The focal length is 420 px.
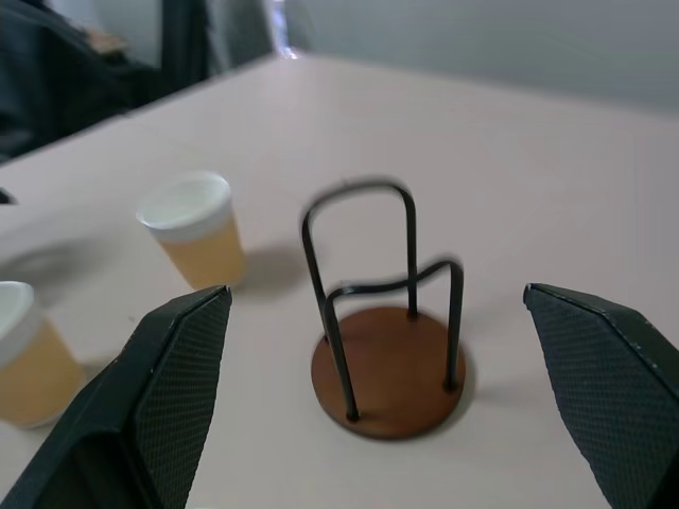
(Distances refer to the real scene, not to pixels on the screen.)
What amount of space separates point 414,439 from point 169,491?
0.208m

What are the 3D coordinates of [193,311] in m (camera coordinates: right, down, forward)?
(-0.026, 0.011, 0.080)

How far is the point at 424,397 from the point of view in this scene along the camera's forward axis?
0.259 m

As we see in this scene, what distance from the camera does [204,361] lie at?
83 millimetres

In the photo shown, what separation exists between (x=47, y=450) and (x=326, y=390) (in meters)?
0.226

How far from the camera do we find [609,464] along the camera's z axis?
7.3 cm

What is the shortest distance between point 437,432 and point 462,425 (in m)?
0.015

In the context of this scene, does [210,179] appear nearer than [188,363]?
No

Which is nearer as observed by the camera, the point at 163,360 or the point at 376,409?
the point at 163,360

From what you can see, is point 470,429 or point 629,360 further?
point 470,429

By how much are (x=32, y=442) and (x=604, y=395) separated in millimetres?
357

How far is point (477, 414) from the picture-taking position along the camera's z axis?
0.251 m

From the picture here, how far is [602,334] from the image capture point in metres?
0.075

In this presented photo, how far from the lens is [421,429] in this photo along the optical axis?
24.6 cm

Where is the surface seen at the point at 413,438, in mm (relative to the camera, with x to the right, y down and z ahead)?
(47, 108, 248)

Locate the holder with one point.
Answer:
(388, 329)

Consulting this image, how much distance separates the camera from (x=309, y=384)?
0.935ft

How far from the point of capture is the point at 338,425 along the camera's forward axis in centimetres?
26.1
